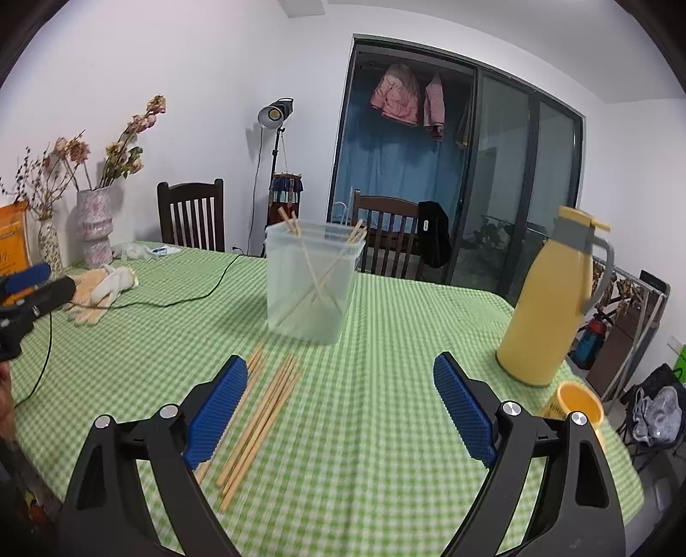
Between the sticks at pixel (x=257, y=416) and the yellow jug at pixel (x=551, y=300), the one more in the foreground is the sticks.
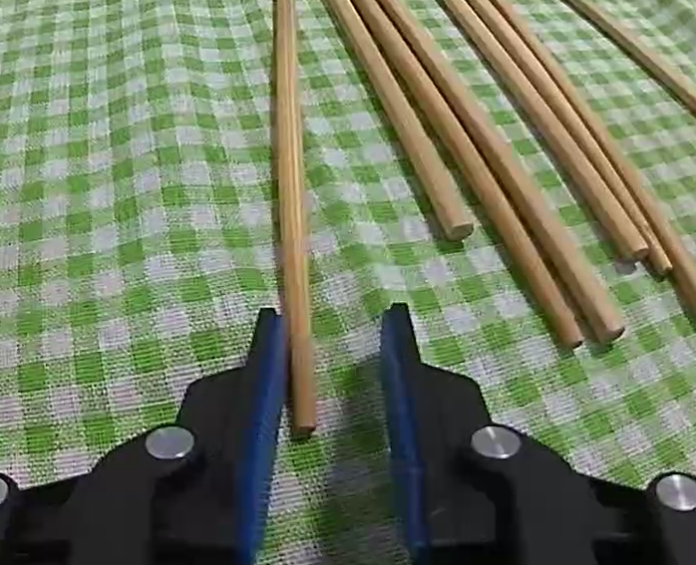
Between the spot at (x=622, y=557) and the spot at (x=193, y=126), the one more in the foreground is the spot at (x=622, y=557).
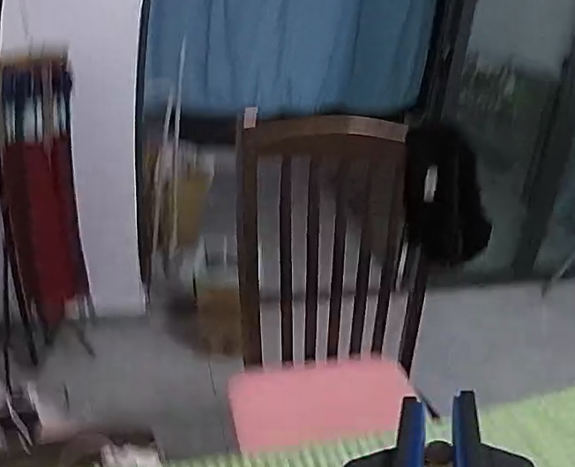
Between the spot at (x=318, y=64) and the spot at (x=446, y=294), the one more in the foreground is the spot at (x=446, y=294).
